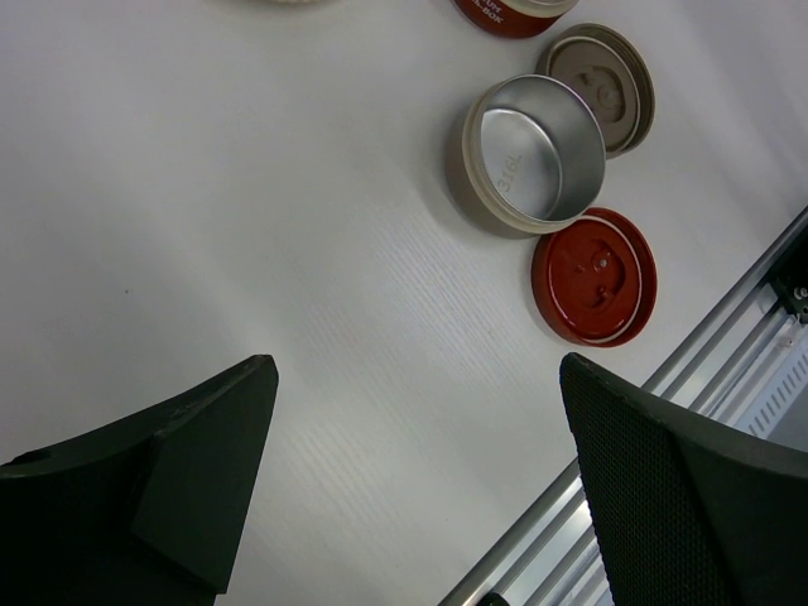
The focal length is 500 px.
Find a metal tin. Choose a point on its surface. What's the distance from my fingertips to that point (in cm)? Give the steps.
Where the fingertips would meet: at (413, 367), depth ~ 14.9 cm
Metal tin: at (590, 57), depth ~ 43.2 cm
Forward = object depth - fingertip depth = 43.2 - 14.9 = 28.3 cm
Right of the fingertips ~ 15.8 cm
Down from the fingertips ~ -23.7 cm
Distance = sqrt(forward**2 + right**2 + down**2) = sqrt(28.3**2 + 15.8**2 + (-23.7)**2) = 40.2 cm
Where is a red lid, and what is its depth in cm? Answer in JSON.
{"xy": [594, 272], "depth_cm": 41.7}
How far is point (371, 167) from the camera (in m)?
0.359
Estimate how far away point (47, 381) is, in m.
0.278
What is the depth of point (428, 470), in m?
0.355
